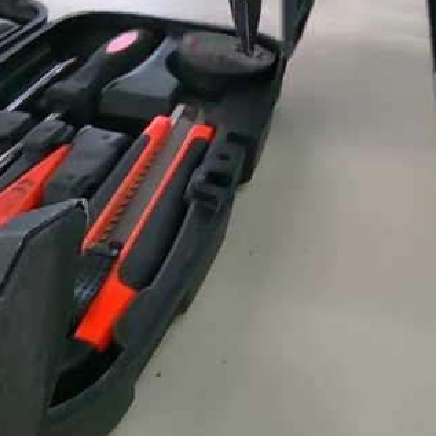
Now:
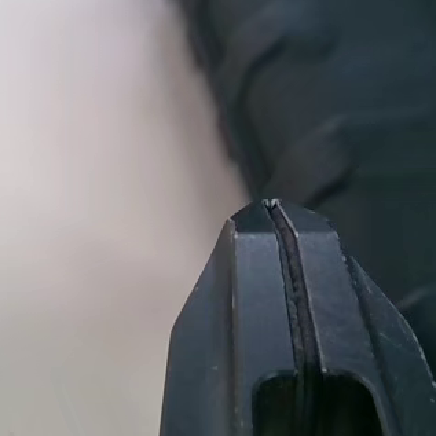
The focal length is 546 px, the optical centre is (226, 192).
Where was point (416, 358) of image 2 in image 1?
on the gripper
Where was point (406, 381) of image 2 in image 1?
on the gripper
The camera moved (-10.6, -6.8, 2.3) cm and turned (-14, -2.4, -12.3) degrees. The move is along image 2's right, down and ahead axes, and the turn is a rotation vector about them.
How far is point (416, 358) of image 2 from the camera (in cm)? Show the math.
In image 1: it moves with the camera, so can't triangulate
Depth: about 6.2 cm
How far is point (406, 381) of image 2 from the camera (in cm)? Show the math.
In image 1: it moves with the camera, so can't triangulate
Depth: about 5.9 cm
